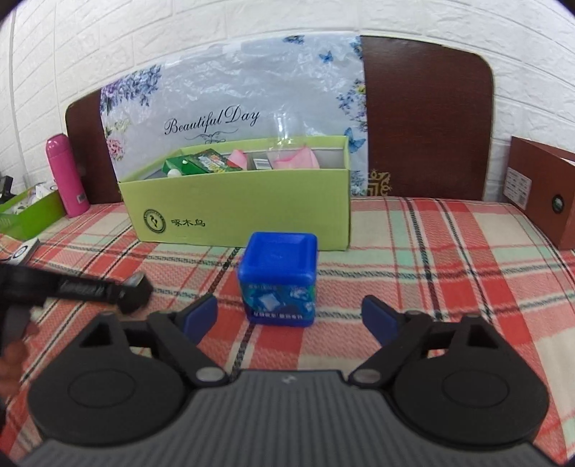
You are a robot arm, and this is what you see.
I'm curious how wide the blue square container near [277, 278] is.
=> Approx. 2.1 inches.
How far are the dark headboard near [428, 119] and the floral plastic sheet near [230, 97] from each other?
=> Approx. 11.6 inches.
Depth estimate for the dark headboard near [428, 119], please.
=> Approx. 12.8 inches.
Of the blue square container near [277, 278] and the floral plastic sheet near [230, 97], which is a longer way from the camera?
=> The floral plastic sheet.
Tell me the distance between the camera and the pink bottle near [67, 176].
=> Approx. 17.2 inches.
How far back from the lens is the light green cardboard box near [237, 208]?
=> Approx. 10.6 inches.
